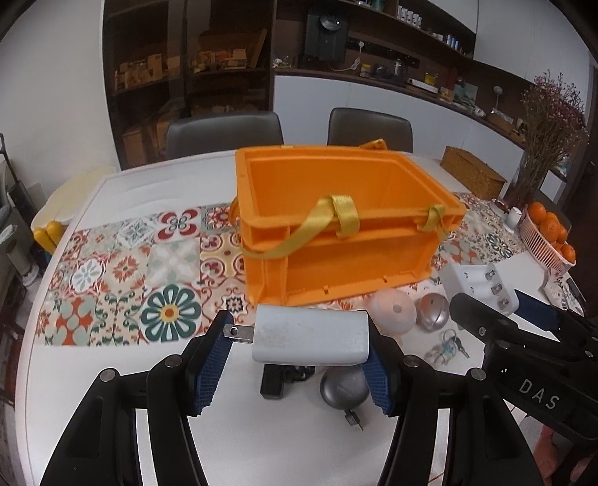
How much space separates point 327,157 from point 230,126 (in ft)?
1.519

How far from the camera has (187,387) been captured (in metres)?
0.060

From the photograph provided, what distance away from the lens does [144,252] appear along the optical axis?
356 millimetres

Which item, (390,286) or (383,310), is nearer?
(383,310)

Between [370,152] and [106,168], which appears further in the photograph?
[106,168]

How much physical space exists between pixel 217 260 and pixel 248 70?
42.91 inches

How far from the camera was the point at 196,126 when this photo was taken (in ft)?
2.095

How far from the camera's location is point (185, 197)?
0.487m

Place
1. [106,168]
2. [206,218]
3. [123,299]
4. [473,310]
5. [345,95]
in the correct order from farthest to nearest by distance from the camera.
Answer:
1. [106,168]
2. [345,95]
3. [206,218]
4. [123,299]
5. [473,310]

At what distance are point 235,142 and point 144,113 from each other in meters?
0.895

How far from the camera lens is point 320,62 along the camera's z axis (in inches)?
47.31

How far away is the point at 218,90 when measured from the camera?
4.418 ft

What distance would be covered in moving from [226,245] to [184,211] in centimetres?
14.8

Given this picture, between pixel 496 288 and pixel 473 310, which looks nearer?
pixel 473 310

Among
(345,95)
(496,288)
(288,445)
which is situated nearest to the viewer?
(496,288)

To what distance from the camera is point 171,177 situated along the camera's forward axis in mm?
558

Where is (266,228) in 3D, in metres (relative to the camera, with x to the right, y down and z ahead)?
(-0.027, -0.013, 0.203)

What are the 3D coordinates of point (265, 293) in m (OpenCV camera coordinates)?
(-0.042, 0.062, 0.292)

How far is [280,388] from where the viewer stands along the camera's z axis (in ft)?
0.679

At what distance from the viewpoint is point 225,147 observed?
69.0cm

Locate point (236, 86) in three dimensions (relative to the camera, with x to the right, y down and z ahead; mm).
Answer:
(-424, -1091, 1369)

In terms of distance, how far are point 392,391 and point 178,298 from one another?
0.313 metres

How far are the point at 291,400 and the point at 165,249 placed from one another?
30.9 centimetres
